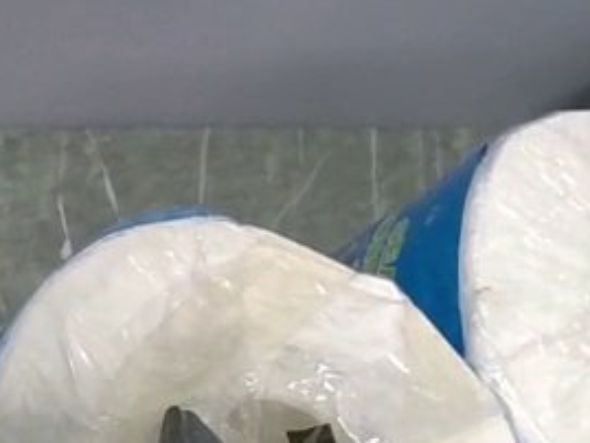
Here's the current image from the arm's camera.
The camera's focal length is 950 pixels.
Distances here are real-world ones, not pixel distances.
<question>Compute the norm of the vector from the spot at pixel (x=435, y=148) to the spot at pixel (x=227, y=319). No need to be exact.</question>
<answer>26 inches</answer>
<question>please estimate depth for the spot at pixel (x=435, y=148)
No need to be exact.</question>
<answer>32 inches</answer>
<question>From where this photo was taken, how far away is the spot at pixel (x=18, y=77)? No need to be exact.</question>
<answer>22 inches</answer>
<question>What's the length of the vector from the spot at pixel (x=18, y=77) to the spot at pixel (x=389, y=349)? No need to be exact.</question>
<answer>17 inches</answer>
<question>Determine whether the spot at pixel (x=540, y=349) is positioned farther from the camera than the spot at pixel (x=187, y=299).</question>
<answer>Yes</answer>
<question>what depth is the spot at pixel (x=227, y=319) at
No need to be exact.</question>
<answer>6 inches</answer>
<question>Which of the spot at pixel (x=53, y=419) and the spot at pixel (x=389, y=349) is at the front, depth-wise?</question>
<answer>The spot at pixel (x=53, y=419)</answer>
